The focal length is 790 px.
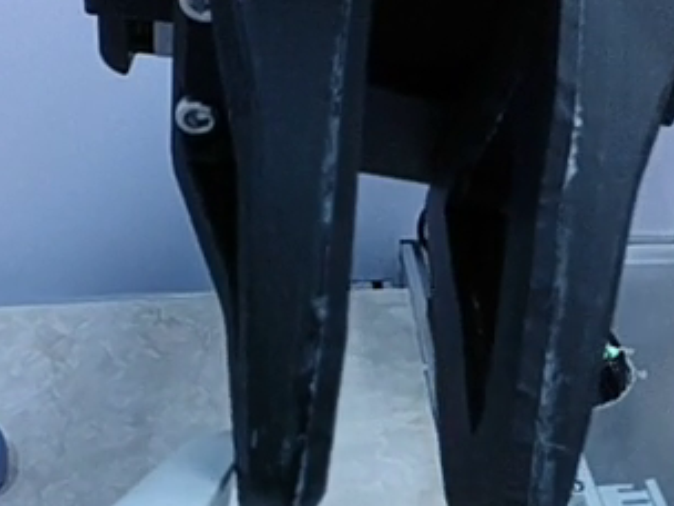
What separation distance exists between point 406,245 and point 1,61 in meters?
0.410

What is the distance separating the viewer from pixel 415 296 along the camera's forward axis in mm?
651

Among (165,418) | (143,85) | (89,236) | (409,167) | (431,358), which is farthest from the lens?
(89,236)

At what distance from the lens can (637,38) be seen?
0.071 m

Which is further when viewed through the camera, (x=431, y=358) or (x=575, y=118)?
(x=431, y=358)

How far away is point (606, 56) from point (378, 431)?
448mm

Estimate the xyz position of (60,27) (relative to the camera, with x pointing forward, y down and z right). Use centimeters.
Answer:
(63.7, -20.0, -23.7)

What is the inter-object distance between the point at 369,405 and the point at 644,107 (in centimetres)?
46.8

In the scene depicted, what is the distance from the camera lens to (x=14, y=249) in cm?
72.6

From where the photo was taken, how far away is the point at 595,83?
0.069 m

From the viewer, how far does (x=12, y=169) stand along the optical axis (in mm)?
691

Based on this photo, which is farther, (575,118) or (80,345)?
(80,345)

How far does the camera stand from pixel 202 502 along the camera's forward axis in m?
0.076

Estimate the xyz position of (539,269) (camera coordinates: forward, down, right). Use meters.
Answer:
(0.064, 0.001, 0.017)

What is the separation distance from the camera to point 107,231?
2.367ft

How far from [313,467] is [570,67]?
0.139ft

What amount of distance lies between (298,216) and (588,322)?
0.085 ft

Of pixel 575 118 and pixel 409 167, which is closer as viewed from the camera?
pixel 575 118

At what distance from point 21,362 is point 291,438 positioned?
57.6 centimetres

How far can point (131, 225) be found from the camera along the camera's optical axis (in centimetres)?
72.1

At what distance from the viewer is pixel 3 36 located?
0.637 metres

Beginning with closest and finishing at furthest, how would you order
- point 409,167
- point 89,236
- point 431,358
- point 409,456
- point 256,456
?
point 256,456
point 409,167
point 409,456
point 431,358
point 89,236

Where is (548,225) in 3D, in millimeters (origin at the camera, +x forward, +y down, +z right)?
(65, -3, 18)
